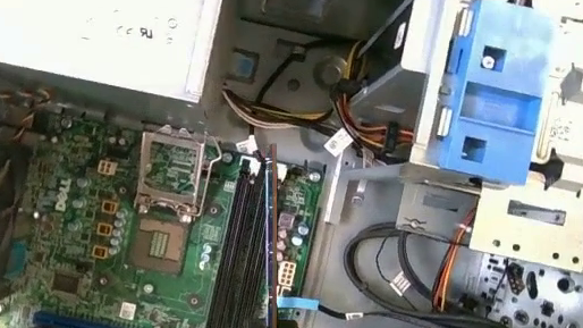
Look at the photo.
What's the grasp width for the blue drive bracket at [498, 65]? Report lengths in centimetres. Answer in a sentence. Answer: That'd be about 4.5 cm.
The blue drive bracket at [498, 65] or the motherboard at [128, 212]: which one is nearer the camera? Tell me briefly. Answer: Closer: the blue drive bracket
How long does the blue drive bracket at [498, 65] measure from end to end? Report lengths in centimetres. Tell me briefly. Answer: Maybe 8.0 cm.
